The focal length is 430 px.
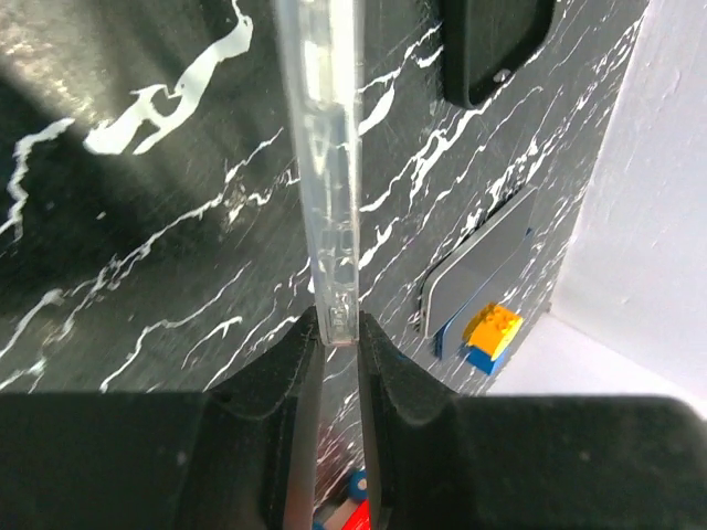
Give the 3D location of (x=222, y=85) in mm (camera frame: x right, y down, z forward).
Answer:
(-33, -49, 116)

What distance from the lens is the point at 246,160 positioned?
0.440 ft

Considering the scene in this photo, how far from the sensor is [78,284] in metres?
0.113

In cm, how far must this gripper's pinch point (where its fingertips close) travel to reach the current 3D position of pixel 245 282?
3.9

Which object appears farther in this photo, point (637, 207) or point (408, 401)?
point (637, 207)

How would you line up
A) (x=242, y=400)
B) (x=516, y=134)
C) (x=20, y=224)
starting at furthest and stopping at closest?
1. (x=516, y=134)
2. (x=20, y=224)
3. (x=242, y=400)

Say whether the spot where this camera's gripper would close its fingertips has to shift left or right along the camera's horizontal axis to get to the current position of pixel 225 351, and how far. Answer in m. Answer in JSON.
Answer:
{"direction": "left", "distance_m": 0.046}

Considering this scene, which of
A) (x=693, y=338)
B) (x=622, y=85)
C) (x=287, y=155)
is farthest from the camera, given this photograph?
(x=693, y=338)

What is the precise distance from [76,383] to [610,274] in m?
0.757

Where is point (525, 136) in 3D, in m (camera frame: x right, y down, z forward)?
(0.128, -0.094, 0.305)

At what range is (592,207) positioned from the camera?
603 millimetres

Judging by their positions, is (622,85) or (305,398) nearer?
(305,398)

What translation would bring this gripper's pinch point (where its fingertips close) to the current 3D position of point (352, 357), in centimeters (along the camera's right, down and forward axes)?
(0.7, 3.6, 11.7)

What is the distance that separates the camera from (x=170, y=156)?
115mm

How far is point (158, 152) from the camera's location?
112mm

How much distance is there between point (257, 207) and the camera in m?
0.147

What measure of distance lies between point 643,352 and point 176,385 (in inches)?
35.36

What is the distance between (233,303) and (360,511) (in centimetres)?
25.4

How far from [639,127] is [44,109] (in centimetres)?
55.5

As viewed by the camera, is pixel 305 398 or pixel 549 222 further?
pixel 549 222

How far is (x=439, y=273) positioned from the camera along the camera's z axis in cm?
29.5

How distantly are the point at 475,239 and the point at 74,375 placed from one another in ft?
0.868

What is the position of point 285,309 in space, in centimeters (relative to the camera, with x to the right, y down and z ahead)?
(-2.6, 1.8, 18.9)

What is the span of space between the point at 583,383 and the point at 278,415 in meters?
0.921

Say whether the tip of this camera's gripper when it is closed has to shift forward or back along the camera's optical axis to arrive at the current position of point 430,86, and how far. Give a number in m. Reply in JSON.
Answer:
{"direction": "forward", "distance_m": 0.039}

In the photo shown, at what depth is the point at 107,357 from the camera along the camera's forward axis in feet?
0.428

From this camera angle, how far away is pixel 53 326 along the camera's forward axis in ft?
0.371
